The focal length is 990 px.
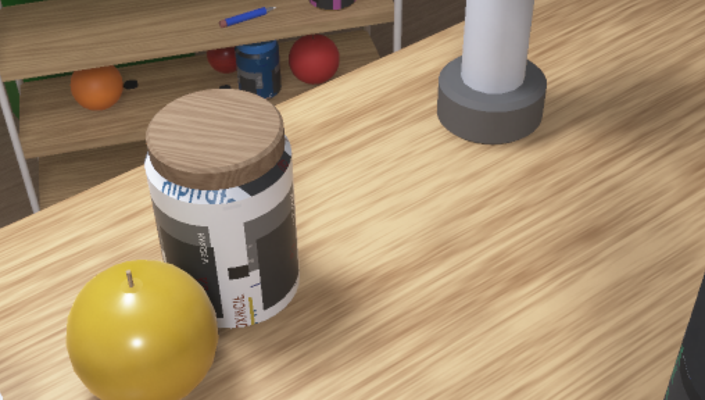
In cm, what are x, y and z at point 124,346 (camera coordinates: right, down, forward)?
(-11.3, 7.3, 48.4)

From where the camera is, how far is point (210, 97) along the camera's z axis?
0.54m

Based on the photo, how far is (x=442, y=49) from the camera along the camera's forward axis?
0.80m

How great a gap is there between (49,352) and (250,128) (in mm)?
181

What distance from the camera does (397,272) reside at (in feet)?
2.00

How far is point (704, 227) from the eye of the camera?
639mm

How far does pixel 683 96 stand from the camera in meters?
0.74

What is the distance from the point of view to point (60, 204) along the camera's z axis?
26.06 inches

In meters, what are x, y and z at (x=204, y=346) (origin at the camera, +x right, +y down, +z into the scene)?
(-0.076, 0.076, 0.507)

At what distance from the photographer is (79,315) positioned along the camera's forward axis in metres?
0.50

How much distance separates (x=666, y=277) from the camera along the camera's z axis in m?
0.61

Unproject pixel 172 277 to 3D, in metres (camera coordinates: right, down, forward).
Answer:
(-0.094, 0.040, 0.511)

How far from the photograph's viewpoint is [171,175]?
506 mm
